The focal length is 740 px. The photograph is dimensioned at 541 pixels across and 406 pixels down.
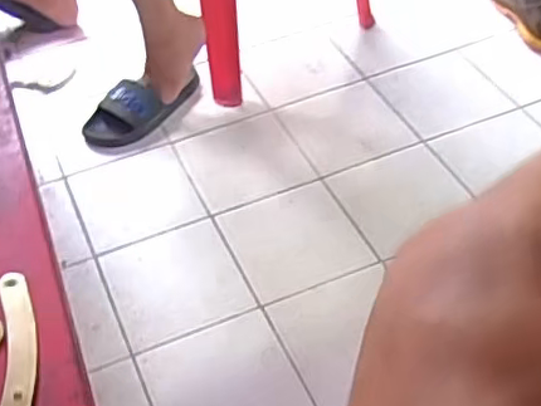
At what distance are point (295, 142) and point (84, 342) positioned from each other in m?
0.544

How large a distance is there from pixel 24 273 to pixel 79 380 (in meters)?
0.100

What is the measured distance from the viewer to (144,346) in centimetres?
105.9

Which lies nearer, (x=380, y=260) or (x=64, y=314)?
(x=64, y=314)

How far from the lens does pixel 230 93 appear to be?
1495mm

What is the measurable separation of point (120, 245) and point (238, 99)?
1.450 feet

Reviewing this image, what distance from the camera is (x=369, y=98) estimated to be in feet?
4.754

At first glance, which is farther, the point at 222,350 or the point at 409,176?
the point at 409,176

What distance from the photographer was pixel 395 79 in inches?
58.56

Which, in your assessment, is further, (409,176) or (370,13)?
(370,13)

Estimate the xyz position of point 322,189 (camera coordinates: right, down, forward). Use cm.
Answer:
(8.8, -2.3, 127.4)

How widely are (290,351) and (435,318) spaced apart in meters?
0.865

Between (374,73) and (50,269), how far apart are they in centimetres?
107.9

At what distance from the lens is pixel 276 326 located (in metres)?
1.079

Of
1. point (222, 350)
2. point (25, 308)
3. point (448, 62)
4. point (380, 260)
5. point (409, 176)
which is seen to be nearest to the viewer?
point (25, 308)

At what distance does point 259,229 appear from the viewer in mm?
1207

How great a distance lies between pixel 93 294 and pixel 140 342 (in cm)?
12.0

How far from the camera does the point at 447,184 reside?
129.6 cm

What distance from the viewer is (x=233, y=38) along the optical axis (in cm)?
142.6

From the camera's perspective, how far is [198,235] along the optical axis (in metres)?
1.204

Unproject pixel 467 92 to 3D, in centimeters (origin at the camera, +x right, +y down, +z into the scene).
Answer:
(38.4, -21.6, 148.3)

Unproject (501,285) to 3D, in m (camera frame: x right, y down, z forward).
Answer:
(0.062, 0.023, 0.205)

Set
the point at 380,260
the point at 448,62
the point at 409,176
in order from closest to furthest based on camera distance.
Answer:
the point at 380,260 → the point at 409,176 → the point at 448,62
